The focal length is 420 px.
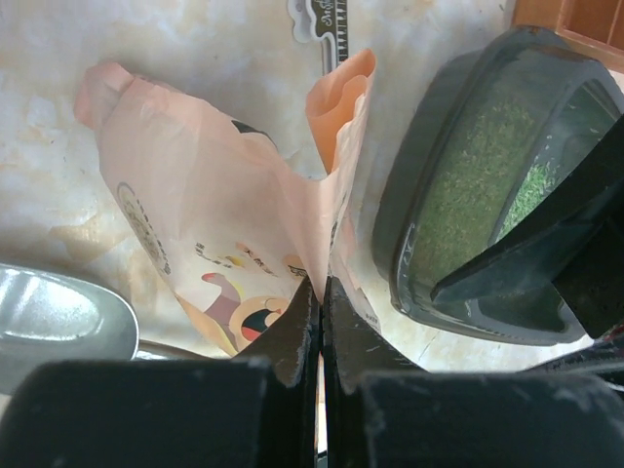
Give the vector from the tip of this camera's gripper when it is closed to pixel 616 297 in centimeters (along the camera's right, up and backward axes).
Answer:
(14.3, -1.2, -4.9)

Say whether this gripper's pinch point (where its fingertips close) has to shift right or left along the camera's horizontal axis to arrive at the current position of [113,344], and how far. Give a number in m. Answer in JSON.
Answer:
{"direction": "left", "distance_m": 0.135}

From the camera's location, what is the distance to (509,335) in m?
0.389

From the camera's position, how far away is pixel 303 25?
30.1cm

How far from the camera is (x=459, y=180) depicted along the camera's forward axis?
30.9 centimetres

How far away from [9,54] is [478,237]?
311mm

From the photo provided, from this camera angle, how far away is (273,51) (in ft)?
0.971

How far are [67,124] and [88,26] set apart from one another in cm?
5.7

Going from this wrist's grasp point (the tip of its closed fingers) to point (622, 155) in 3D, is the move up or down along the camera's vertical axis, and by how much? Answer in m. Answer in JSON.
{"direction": "up", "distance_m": 0.054}

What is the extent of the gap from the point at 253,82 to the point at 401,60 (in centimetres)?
13.4

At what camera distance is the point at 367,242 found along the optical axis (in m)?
0.393

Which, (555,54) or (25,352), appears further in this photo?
(555,54)

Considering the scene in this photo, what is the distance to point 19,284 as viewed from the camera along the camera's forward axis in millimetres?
261

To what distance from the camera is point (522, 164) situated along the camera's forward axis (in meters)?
0.291

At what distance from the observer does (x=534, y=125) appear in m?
0.286

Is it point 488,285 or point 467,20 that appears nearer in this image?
point 488,285

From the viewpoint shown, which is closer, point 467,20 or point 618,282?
point 618,282

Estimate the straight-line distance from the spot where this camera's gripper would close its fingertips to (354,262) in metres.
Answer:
0.245

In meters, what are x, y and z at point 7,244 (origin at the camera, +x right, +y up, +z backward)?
(-0.182, -0.006, -0.254)

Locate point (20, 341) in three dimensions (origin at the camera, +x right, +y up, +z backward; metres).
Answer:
(-0.186, -0.069, -0.271)

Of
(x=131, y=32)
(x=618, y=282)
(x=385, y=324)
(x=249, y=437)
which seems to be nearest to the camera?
(x=249, y=437)

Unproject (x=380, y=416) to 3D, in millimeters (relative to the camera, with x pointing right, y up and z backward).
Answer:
(6, -15, -35)

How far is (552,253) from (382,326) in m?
0.251

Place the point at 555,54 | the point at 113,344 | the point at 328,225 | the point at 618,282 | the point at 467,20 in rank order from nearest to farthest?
the point at 328,225 → the point at 618,282 → the point at 113,344 → the point at 555,54 → the point at 467,20

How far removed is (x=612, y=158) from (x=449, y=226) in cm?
13.8

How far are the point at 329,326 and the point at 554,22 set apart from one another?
395 mm

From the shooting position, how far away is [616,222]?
199 millimetres
